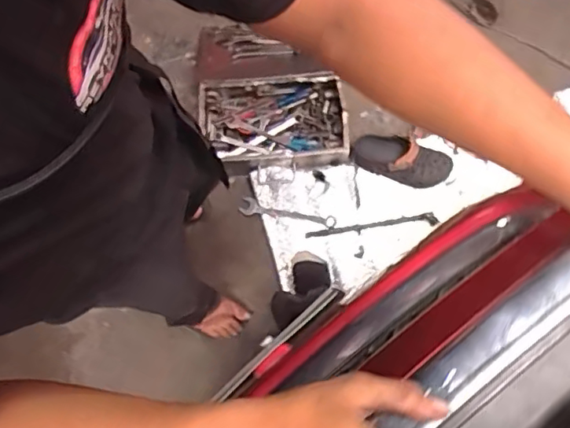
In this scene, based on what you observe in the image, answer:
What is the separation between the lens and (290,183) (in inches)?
61.31

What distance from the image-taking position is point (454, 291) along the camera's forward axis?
0.498 metres

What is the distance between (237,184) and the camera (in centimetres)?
157.1

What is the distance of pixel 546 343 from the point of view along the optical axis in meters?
0.386

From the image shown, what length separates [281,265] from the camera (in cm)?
151.8

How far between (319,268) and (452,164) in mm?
463

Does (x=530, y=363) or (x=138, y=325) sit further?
(x=138, y=325)

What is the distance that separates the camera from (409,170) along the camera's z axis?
1.541 m

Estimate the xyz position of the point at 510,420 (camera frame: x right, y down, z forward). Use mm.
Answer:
(150, 137, 372)

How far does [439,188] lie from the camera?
154.6 cm

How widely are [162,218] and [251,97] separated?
0.956 meters

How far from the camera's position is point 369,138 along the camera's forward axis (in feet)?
5.128

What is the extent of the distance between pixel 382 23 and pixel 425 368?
238mm

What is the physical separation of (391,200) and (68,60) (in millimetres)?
1337

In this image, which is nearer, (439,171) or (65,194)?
(65,194)

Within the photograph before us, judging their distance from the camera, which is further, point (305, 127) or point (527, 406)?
point (305, 127)

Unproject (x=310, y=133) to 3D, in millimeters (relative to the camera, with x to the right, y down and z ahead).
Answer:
(74, -229, 1592)

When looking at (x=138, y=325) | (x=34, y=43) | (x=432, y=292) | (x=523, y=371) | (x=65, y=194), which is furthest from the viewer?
(x=138, y=325)

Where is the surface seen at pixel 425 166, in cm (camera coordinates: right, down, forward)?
(38.3, -12.9, 152.3)

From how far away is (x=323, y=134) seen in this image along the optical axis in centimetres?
158.6

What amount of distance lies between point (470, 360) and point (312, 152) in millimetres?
1194

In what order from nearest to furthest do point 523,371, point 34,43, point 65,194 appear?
point 34,43, point 65,194, point 523,371

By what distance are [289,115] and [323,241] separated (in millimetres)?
382
